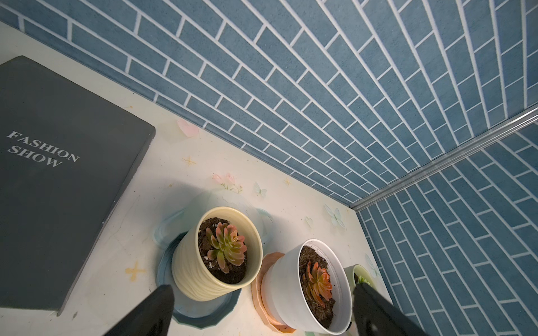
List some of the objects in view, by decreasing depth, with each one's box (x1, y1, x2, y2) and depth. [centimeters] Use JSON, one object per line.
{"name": "green plant pot", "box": [344, 265, 377, 300], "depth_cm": 44.0}
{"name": "orange saucer", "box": [251, 252, 296, 333], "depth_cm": 39.0}
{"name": "succulent plant", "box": [303, 262, 333, 308], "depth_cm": 30.1}
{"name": "white plant pot", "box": [261, 239, 352, 335], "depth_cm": 28.9}
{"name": "blue saucer", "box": [156, 232, 241, 329], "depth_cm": 26.6}
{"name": "succulent plant", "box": [206, 222, 247, 274], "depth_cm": 25.4}
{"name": "cream ribbed plant pot", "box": [171, 206, 263, 301], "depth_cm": 23.3}

